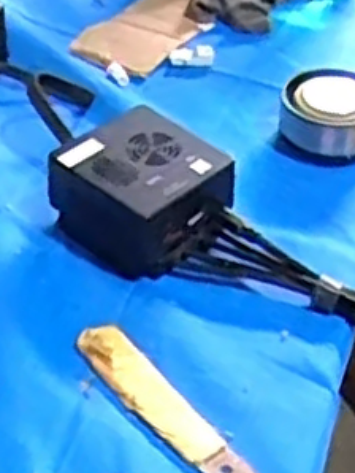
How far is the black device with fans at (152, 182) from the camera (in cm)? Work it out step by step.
Opposite edges: (191, 132), (77, 246)
Actual size ≈ 9.0 cm
Size in the image = √((191 − 77)² + (246 − 132)²) = 161 px
Focal length ≈ 930 px
Depth = focal length × actual size / size in the image = 930 × 9.0 / 161 = 52.0 cm
